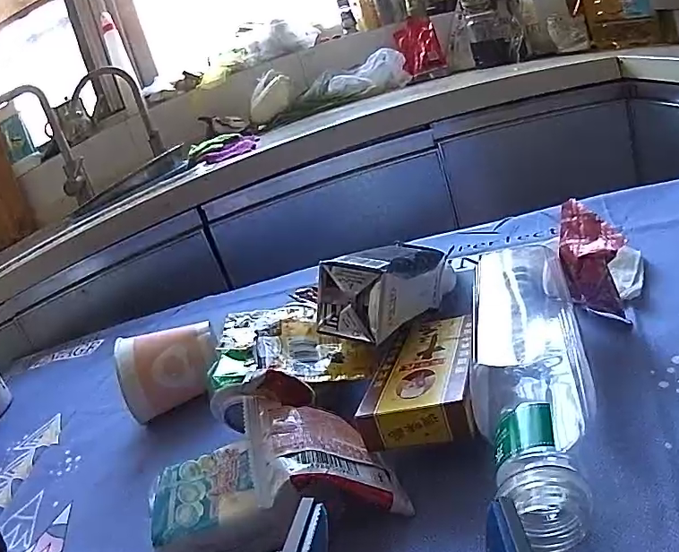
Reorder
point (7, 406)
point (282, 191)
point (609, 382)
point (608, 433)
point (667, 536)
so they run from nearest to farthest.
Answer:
point (667, 536) → point (608, 433) → point (609, 382) → point (7, 406) → point (282, 191)

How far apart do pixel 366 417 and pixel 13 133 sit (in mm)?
1401

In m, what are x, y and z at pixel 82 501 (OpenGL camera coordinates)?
(-0.208, -0.166, -0.374)

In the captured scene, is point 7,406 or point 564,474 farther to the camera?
point 7,406

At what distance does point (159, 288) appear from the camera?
2.850 ft

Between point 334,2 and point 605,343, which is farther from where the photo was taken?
point 334,2

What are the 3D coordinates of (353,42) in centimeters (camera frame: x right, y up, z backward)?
(2.1, 57.7, -127.0)

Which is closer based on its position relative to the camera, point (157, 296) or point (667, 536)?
point (667, 536)

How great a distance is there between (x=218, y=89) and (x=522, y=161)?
2.477ft

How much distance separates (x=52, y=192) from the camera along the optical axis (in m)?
1.281

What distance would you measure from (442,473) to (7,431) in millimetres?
548

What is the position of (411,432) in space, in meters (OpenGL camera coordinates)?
(0.036, -0.078, -0.266)

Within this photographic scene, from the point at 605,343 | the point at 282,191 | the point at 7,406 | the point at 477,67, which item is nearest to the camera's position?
the point at 605,343

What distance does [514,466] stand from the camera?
0.665 ft

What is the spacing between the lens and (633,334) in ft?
1.033

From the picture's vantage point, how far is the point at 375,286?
0.320 m

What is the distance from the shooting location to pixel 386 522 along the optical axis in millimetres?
259

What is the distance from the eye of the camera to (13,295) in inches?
32.76

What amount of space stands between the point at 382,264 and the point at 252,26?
1173mm

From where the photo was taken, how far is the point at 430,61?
1.212 m

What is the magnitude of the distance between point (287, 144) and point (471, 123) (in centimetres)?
29.3

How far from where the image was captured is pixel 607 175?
90.8cm

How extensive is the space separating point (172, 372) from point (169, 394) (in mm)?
19
